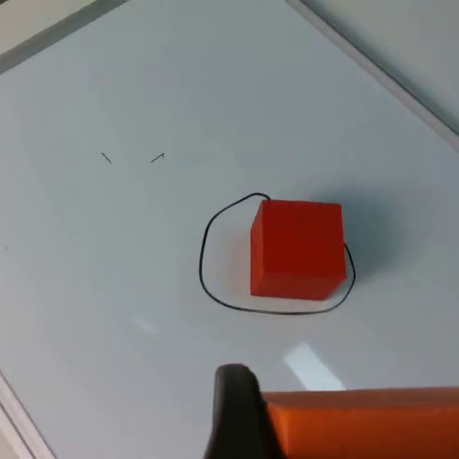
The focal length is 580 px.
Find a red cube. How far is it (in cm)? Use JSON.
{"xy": [296, 249], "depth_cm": 35.6}
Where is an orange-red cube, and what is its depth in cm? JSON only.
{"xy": [368, 421], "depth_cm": 8.9}
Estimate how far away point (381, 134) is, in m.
0.451
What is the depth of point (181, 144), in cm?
44.4
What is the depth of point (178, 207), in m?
0.423
